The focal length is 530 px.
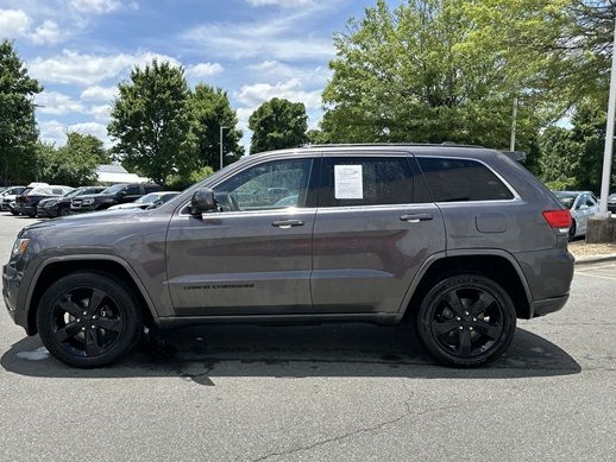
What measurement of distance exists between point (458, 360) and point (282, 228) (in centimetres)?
188

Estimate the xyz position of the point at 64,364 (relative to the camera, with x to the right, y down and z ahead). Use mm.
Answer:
(-2094, 1147, 4479)

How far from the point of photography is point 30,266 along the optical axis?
4343 millimetres

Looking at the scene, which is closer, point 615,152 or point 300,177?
point 300,177

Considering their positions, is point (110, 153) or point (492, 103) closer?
point (492, 103)

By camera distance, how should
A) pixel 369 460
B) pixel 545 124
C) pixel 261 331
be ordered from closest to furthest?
pixel 369 460, pixel 261 331, pixel 545 124

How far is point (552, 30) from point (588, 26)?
1.27 meters

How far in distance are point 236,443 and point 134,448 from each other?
608 mm

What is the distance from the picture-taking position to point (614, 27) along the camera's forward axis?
13.4 metres

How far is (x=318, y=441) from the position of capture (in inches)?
129

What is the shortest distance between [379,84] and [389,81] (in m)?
0.75

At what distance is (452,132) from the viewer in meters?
21.9

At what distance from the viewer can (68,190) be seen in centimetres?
2932

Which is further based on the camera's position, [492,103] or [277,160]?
[492,103]

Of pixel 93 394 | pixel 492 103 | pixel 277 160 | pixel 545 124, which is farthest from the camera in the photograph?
pixel 492 103

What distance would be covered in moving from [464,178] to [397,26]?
67.9 ft

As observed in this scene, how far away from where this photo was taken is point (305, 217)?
4.42 m

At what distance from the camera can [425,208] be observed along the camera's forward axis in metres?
4.51

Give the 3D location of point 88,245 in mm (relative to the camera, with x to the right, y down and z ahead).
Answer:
(-1802, 117, 4312)

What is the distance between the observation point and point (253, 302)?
4.42m

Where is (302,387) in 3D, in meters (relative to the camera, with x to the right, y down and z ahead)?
(-0.04, 1.23, 4.13)

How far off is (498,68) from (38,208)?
808 inches

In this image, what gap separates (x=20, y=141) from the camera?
33.3 m
